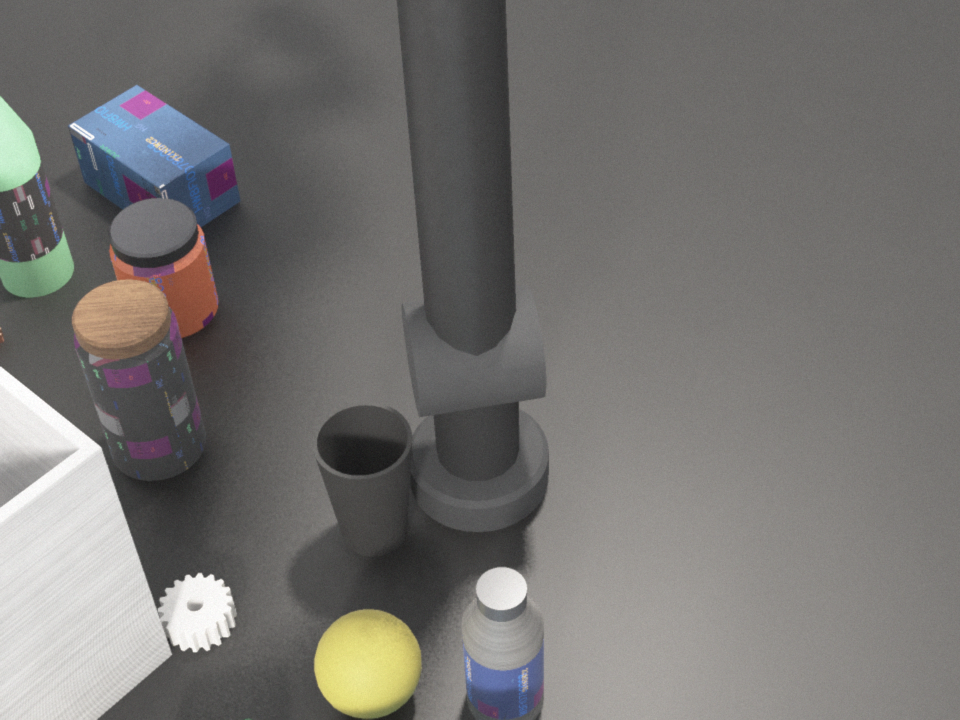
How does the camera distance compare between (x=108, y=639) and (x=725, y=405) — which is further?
(x=725, y=405)

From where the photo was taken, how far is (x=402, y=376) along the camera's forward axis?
1.173m

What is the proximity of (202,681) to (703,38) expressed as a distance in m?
0.808

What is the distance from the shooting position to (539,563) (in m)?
1.050

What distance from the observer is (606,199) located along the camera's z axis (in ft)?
4.283

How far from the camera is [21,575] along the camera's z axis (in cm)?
84.9

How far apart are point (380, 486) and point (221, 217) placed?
0.410 m

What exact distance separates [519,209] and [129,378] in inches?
16.36

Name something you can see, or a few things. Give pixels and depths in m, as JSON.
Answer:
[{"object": "gear", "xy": [197, 612], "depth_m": 1.007}]

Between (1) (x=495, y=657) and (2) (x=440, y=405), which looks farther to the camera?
(2) (x=440, y=405)

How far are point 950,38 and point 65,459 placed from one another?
97.0 centimetres

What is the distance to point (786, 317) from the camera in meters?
1.203

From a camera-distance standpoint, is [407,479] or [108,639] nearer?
[108,639]

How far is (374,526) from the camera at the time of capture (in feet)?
3.364

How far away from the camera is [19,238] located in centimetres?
119.8

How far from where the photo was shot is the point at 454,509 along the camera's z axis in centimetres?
105.0

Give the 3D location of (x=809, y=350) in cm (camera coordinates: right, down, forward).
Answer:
(25.8, -0.7, 117.8)

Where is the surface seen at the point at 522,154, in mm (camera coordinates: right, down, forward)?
(38, -185, 1350)
